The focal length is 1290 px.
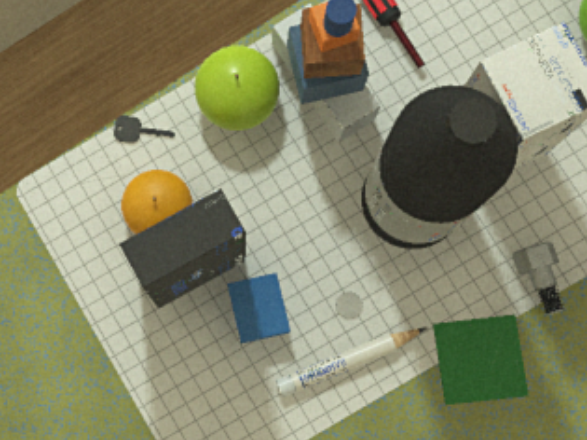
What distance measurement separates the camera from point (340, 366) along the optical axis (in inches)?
44.50

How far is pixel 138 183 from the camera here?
1.111 m

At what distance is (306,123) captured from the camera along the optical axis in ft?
3.863

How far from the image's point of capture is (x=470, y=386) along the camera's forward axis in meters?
1.145

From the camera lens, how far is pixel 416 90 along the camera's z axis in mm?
1186

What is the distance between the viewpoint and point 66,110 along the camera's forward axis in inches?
72.26

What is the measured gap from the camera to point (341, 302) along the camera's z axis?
115.2 cm

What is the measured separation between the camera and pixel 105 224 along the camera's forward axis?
115.7 cm

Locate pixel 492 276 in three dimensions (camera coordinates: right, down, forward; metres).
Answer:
(0.170, 0.049, 1.163)

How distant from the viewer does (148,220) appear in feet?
3.624
